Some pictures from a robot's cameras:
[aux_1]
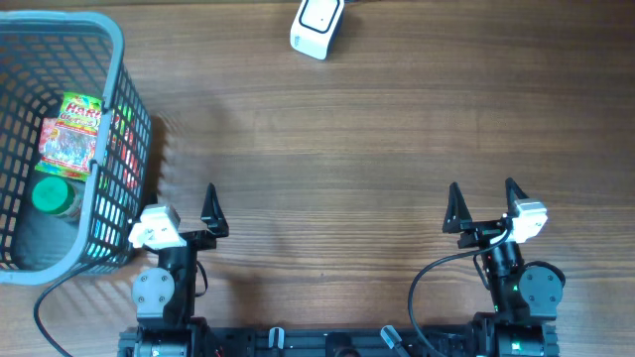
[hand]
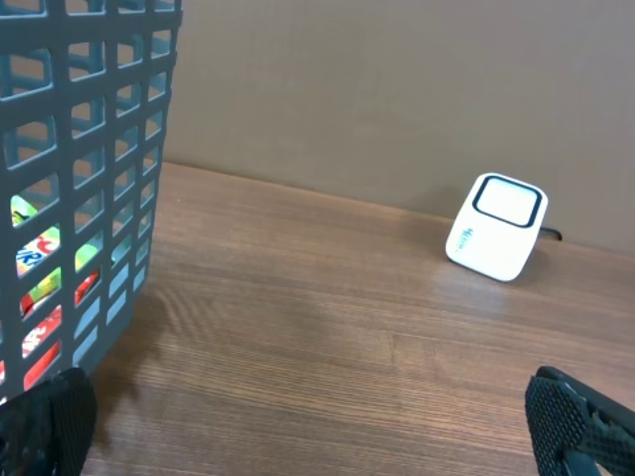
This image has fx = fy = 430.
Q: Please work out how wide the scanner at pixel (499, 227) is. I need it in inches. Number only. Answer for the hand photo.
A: 3.5
